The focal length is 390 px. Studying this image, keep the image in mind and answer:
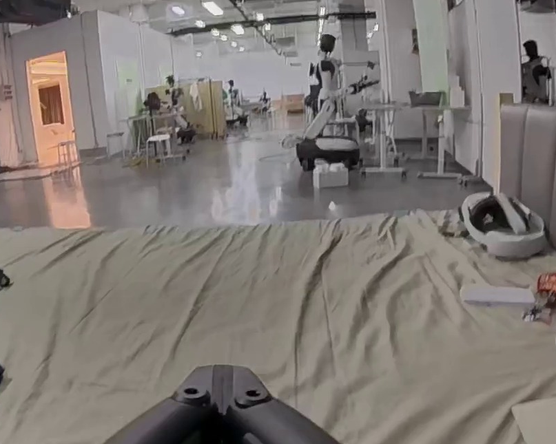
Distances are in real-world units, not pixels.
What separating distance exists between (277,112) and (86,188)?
3840mm

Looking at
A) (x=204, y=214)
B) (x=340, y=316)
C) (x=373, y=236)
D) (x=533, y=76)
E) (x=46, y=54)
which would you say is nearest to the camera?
(x=340, y=316)

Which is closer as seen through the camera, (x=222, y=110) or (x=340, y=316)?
(x=340, y=316)

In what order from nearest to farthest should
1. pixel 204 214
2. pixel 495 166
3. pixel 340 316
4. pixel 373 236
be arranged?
pixel 340 316
pixel 373 236
pixel 495 166
pixel 204 214

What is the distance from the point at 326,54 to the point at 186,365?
4146 mm

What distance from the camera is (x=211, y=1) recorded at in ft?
22.916

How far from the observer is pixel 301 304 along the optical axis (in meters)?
0.734

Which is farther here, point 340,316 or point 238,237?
point 238,237

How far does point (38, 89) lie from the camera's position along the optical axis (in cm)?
662.7

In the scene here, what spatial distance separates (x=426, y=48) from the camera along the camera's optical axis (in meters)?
3.983

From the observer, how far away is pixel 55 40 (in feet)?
20.561

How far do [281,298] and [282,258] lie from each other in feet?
0.628

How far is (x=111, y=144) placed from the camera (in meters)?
6.824

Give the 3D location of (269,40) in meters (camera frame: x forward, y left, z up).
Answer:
(6.846, 0.086, 3.381)

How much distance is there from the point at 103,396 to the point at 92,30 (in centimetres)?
761.0

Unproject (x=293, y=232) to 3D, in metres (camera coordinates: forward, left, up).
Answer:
(1.124, -0.046, -0.030)

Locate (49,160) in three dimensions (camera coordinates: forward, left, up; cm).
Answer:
(670.7, 444.1, 121.1)

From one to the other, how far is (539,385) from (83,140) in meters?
7.786

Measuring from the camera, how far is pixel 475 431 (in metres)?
0.408

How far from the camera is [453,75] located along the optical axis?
3596mm

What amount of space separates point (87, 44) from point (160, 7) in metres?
1.724

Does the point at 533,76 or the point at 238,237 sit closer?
the point at 238,237

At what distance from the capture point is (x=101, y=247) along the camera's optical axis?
3.551 feet
